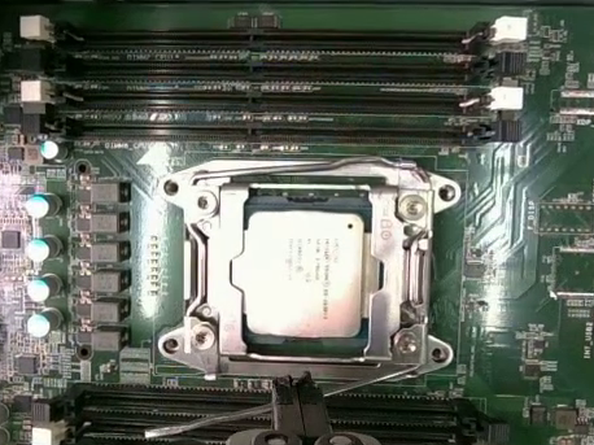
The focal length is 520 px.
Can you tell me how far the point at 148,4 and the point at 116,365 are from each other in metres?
0.127

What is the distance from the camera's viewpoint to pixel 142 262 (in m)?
0.179

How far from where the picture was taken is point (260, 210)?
0.172 metres

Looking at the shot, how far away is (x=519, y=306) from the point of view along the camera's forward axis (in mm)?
180

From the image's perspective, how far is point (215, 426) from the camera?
7.02 inches

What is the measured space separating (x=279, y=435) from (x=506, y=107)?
0.115 m

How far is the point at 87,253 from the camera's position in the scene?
0.178m

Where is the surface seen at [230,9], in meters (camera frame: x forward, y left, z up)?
(0.173, 0.023, 0.072)

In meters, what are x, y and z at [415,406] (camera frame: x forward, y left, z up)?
(0.178, -0.041, -0.063)

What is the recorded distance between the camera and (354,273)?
17.1 centimetres

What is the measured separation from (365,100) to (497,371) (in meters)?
0.104

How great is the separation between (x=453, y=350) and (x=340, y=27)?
11.7 centimetres

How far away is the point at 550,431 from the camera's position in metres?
0.183

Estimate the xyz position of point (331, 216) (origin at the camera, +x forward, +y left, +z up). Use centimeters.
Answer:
(16.9, -1.1, 0.2)

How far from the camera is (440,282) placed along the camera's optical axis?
17.9cm

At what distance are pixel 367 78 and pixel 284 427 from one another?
4.41 inches

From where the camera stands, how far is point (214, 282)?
17.3 cm
